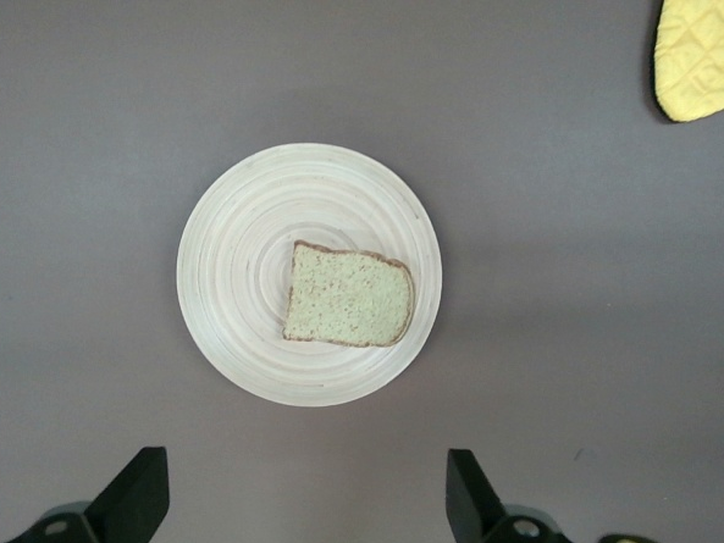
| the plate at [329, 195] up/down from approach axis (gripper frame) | Up: 145 millimeters. |
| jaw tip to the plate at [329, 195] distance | 413 millimeters. |
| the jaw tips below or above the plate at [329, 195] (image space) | Below. |
